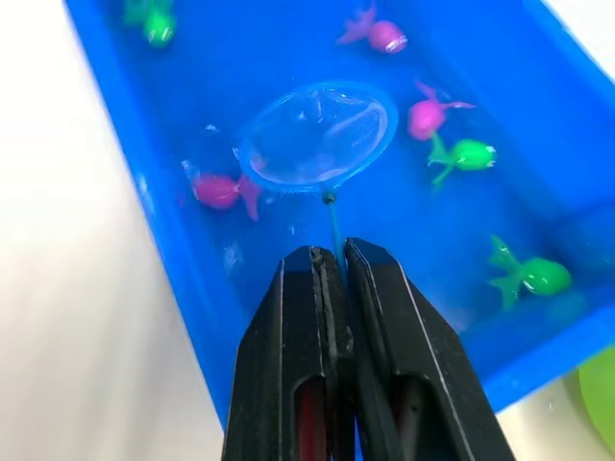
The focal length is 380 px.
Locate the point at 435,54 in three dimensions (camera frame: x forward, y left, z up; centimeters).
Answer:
(21.3, -7.3, 9.9)

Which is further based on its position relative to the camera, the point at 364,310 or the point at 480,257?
the point at 480,257

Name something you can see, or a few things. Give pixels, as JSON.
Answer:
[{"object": "net", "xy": [317, 133]}]

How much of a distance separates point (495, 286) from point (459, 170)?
0.060 metres

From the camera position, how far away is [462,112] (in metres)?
0.204

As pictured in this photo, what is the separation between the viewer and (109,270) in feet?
0.592

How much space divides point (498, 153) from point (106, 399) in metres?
0.222

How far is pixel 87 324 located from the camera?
0.174 meters

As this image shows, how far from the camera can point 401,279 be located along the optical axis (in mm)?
71

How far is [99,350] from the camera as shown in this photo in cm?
17.0

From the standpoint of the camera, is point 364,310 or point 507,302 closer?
point 364,310

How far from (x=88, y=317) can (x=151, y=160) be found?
88 millimetres

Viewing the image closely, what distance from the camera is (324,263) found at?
0.262ft

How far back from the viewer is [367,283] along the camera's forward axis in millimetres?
70

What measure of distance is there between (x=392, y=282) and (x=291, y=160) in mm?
109

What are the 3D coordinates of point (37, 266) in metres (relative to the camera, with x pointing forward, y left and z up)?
(0.182, 0.132, -0.019)

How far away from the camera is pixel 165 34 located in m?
0.210

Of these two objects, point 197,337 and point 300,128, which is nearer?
point 197,337
